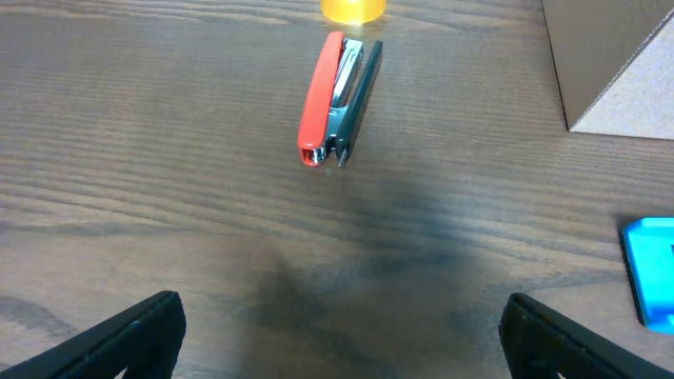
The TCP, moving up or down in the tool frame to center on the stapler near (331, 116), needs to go 2cm up.
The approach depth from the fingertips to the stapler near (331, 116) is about 13cm.
